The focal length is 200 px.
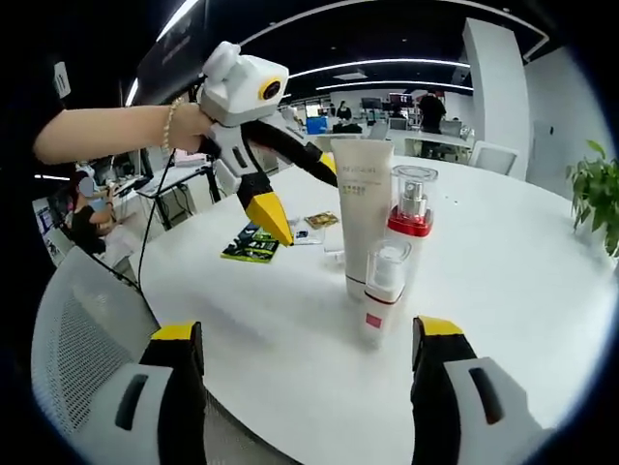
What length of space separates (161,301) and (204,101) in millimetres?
317

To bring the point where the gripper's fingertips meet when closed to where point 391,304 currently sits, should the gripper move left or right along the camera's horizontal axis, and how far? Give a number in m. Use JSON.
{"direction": "right", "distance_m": 0.053}

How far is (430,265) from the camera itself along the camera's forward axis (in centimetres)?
27.4

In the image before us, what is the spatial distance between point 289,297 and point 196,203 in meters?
2.236

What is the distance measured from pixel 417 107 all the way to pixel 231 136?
17.650 feet

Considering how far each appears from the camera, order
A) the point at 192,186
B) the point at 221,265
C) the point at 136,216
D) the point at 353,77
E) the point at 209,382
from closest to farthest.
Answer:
the point at 209,382, the point at 221,265, the point at 136,216, the point at 192,186, the point at 353,77

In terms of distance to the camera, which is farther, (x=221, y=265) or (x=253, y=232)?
(x=253, y=232)

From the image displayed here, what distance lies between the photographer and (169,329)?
8.0 centimetres

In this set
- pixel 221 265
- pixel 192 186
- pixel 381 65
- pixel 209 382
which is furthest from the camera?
pixel 381 65

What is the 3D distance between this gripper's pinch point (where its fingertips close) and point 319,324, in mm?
111

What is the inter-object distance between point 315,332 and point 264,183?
0.170m

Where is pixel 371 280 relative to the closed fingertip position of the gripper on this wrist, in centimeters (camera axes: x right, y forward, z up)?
(3.8, 2.0, 1.9)

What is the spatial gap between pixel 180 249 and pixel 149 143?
311 millimetres

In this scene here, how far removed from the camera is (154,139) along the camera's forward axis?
168 millimetres

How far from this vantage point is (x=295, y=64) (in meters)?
3.682

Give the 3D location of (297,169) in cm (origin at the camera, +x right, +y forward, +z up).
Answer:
(-4.5, 91.1, 29.6)

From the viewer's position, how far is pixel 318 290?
273 mm

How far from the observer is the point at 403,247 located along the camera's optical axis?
134mm

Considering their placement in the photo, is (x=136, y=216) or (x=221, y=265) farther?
(x=136, y=216)

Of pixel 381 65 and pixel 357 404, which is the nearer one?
pixel 357 404

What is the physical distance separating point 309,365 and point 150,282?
1.170 feet

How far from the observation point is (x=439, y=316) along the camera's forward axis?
0.197 metres

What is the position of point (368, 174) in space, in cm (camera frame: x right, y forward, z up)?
(5.5, 17.0, 5.2)

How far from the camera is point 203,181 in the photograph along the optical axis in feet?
6.888

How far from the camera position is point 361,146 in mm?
163

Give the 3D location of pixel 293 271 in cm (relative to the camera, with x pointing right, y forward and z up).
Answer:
(-2.1, 31.4, -6.0)

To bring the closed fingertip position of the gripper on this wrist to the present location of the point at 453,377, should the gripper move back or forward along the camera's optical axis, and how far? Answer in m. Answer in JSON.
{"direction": "back", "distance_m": 0.084}
